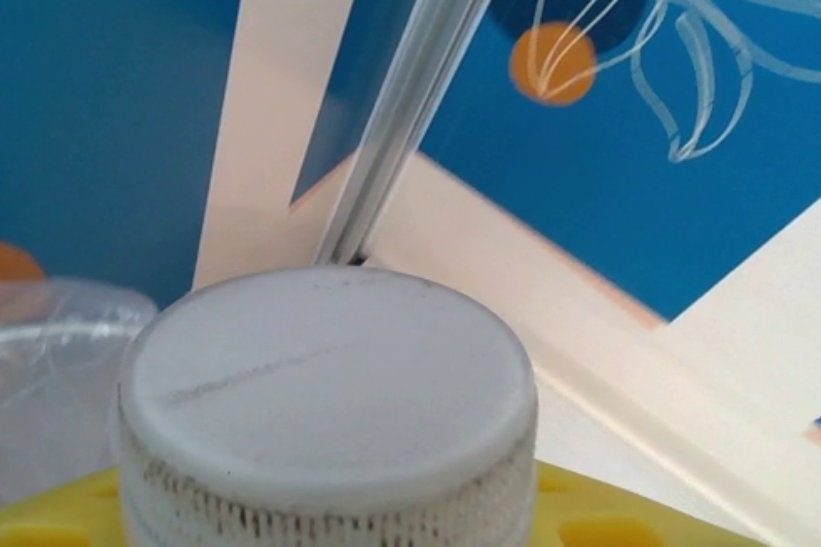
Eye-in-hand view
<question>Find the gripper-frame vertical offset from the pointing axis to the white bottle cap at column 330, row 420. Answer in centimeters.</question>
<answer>up 3 cm</answer>
